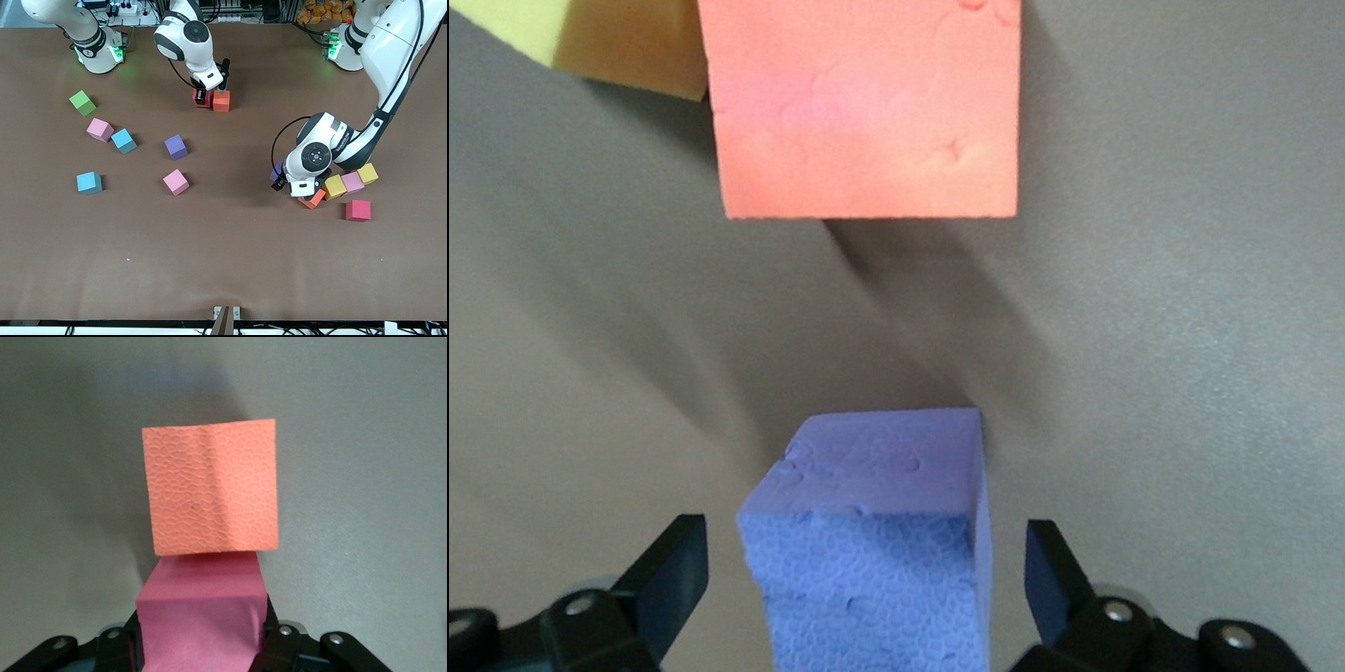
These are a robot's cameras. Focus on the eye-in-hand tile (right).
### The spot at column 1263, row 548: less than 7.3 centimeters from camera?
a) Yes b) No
b) No

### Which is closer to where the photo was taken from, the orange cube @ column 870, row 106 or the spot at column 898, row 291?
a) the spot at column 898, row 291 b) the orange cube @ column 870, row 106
b) the orange cube @ column 870, row 106

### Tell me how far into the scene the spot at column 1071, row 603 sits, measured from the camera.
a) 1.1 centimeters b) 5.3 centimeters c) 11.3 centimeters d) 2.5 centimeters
c) 11.3 centimeters

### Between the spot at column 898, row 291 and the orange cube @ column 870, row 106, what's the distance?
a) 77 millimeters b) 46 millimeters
a) 77 millimeters

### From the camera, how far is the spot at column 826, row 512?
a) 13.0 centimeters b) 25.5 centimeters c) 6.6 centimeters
a) 13.0 centimeters

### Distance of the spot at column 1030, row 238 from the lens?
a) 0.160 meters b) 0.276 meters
a) 0.160 meters

